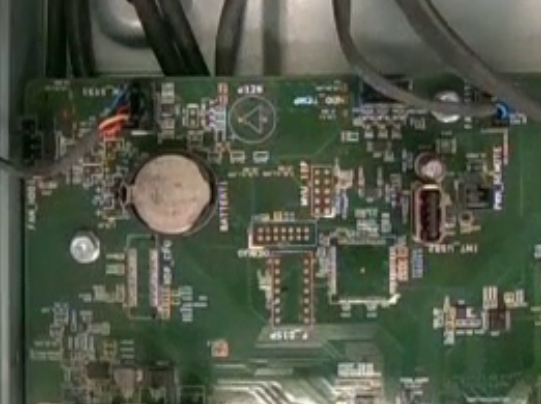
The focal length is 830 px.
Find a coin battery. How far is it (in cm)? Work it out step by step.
Location: (177, 185)
Edge pixels: (142, 162), (203, 222)
Apparent size = √((203 − 142)² + (222 − 162)²) = 86 px
Real size ≈ 2.2 cm
Depth = focal length × real size / apparent size = 830 × 2.2 / 86 = 21.2 cm
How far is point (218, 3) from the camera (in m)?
0.232
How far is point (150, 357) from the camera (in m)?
0.213
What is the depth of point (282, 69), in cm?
22.9
